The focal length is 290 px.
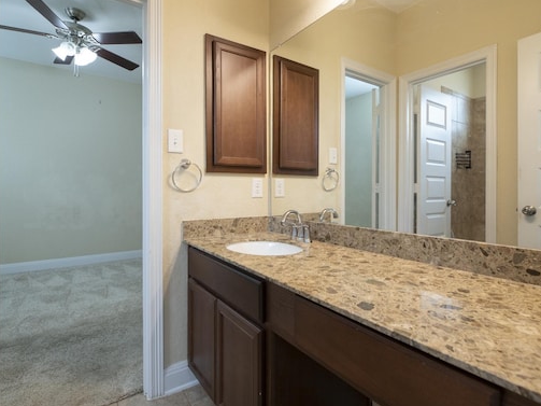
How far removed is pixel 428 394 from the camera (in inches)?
21.7

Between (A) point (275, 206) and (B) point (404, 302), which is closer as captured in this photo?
(B) point (404, 302)

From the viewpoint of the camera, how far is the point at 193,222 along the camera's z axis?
1.59m

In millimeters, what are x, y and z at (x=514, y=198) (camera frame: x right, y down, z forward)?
(762, -15, 887)

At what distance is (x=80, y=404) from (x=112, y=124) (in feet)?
11.8

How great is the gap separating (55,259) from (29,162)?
126 centimetres

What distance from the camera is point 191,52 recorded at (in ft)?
5.09

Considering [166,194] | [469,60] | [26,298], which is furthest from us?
[26,298]

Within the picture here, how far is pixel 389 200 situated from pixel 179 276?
1.15 meters

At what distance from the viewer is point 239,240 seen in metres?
1.55

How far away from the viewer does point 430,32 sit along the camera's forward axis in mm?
1079

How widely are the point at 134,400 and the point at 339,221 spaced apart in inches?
54.7

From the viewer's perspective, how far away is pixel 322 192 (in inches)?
64.9

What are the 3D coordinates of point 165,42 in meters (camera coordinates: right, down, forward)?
(-0.55, -0.84, 1.47)

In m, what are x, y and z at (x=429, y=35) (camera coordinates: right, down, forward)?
(0.62, -0.65, 1.08)

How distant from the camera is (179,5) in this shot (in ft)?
4.94

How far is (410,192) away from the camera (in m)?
1.18

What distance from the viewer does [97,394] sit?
1.52 metres

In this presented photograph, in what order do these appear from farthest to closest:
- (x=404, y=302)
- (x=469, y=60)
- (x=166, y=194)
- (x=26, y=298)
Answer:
(x=26, y=298) → (x=166, y=194) → (x=469, y=60) → (x=404, y=302)

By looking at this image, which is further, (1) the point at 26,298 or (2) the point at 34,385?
(1) the point at 26,298

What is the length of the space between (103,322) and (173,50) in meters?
2.09

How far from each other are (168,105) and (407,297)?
1388 mm
